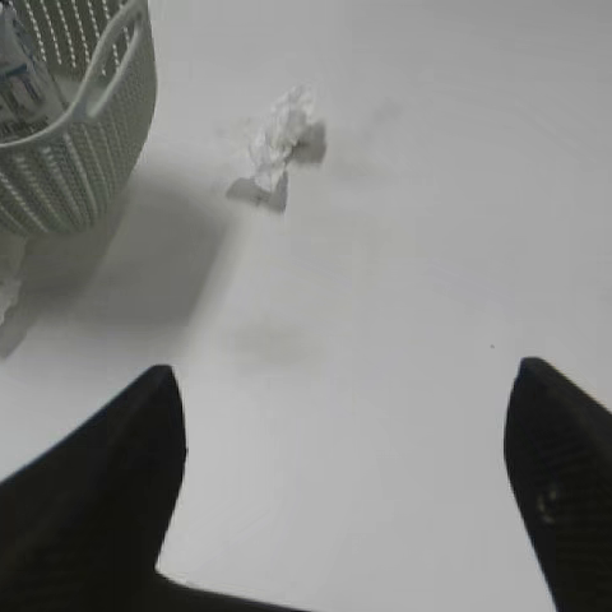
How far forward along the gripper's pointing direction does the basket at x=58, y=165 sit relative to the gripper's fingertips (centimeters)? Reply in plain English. The forward offset of the basket at x=58, y=165 from the gripper's fingertips along the gripper's pointing direction is 19.3 cm.
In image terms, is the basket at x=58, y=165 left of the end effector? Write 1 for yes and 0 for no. 1
